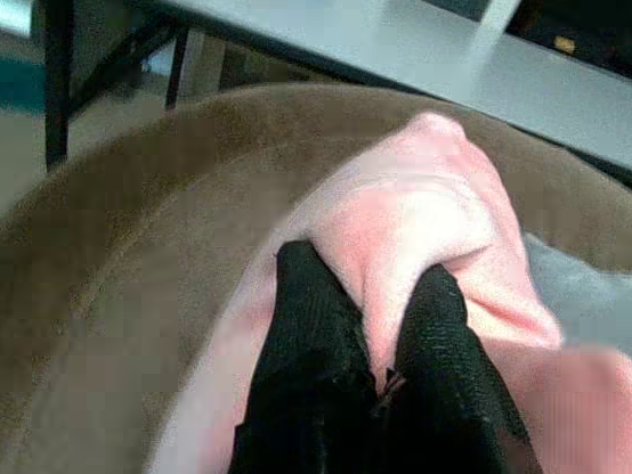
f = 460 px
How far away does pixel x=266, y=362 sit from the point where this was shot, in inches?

2.5

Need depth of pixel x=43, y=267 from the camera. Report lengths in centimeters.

27.0

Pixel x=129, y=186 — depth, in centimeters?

31.4

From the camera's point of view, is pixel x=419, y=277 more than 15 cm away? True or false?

False

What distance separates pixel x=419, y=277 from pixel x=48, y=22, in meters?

0.655

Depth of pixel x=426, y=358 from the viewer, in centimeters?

6.1

